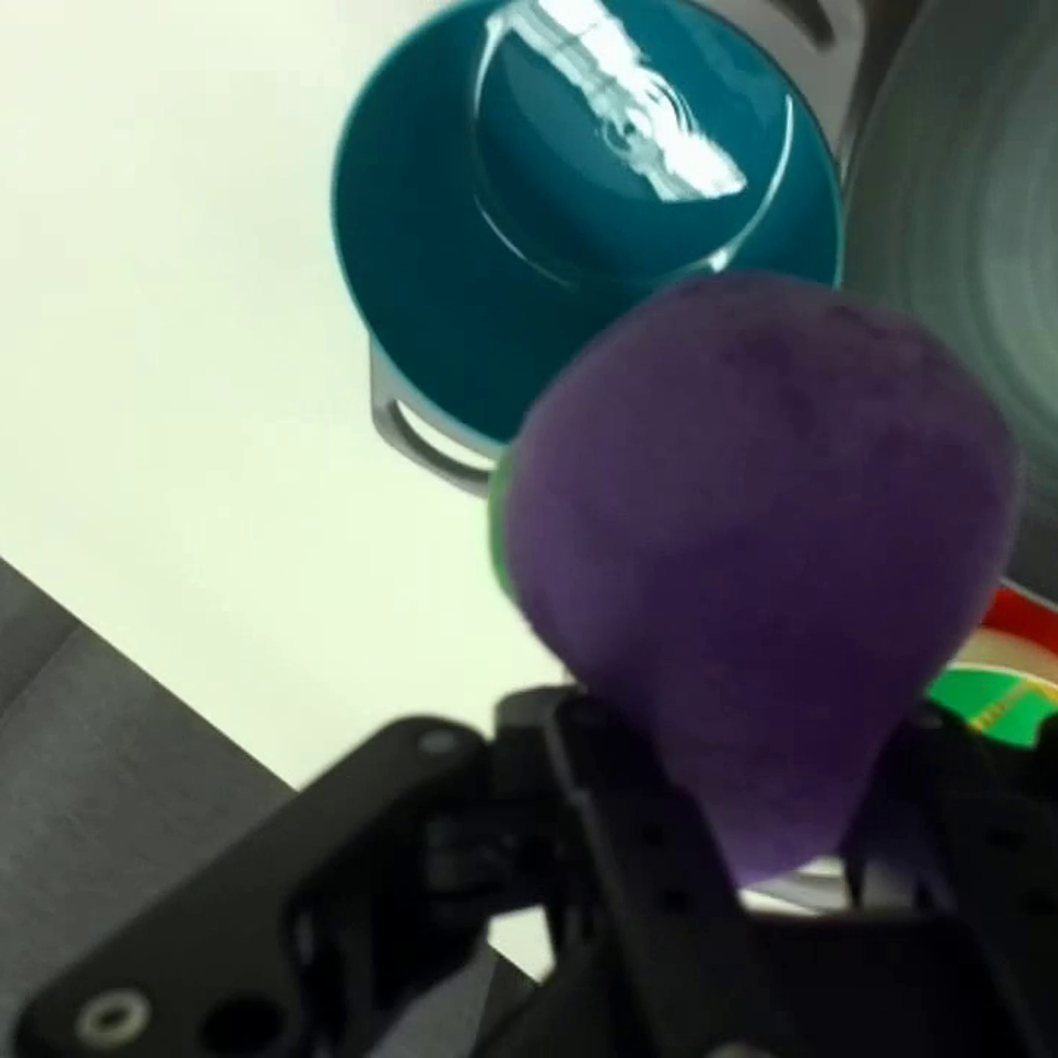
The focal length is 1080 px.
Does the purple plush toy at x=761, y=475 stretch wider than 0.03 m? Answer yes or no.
Yes.
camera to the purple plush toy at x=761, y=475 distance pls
About 4.6 in.
